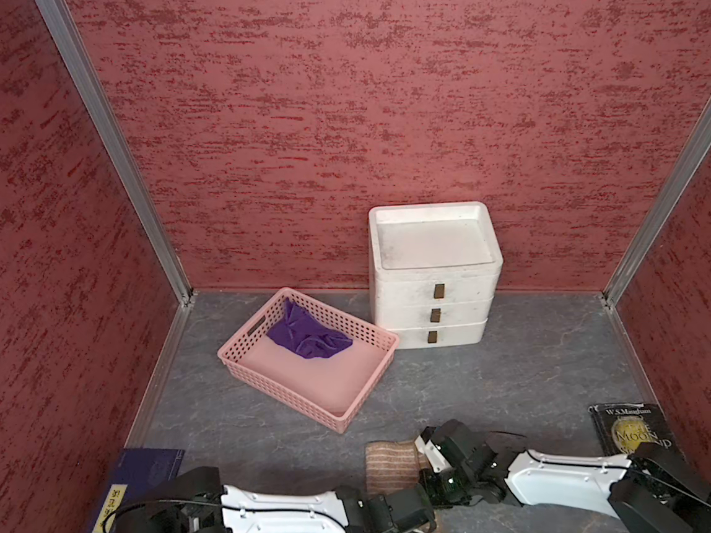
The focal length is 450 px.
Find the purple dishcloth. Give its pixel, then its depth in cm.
(300, 332), 110.0 cm
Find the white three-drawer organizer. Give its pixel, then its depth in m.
(431, 296), 0.977 m
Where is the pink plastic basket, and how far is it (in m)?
(332, 390), 1.039 m
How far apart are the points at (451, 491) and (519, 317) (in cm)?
58.1
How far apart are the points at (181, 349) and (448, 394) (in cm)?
66.5
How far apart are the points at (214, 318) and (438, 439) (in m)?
0.726
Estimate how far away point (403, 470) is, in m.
0.905
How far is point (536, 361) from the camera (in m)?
1.101
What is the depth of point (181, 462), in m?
0.921
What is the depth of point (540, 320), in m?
1.187
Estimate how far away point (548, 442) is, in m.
0.963
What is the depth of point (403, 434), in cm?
96.8
